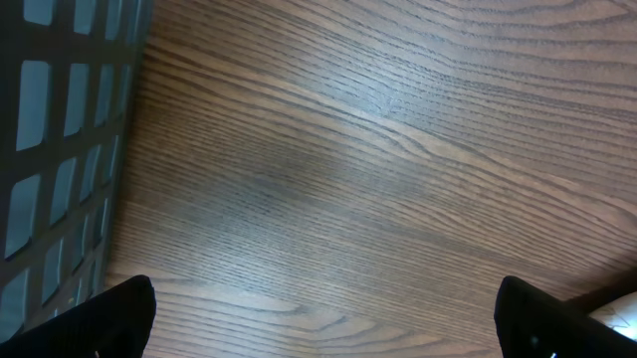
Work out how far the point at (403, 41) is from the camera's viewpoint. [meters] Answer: about 0.214 meters
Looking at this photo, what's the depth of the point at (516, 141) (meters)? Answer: about 0.241 meters
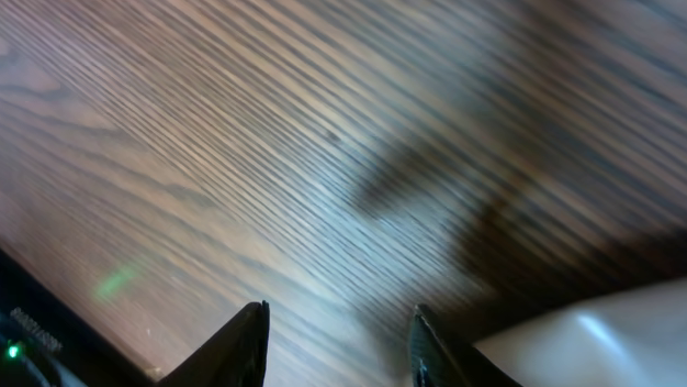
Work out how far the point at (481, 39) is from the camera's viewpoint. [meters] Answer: about 0.078 meters
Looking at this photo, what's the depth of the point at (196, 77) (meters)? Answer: about 0.117 meters
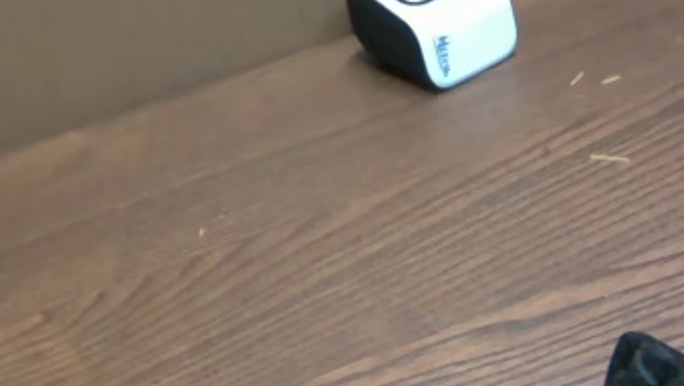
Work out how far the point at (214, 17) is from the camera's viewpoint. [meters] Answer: about 0.587 meters
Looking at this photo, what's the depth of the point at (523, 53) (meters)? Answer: about 0.531 meters
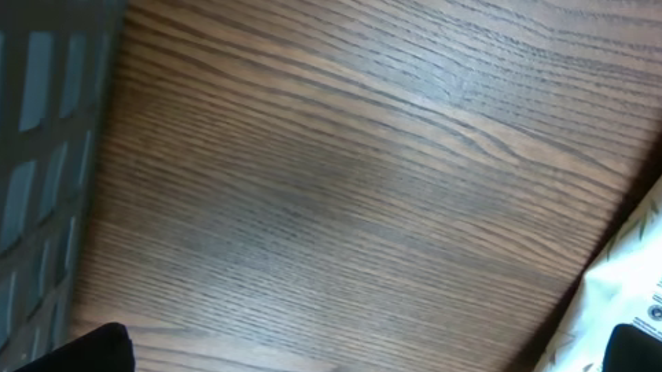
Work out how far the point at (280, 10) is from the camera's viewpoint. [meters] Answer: about 0.208 meters
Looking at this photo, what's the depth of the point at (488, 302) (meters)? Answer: about 0.253 meters
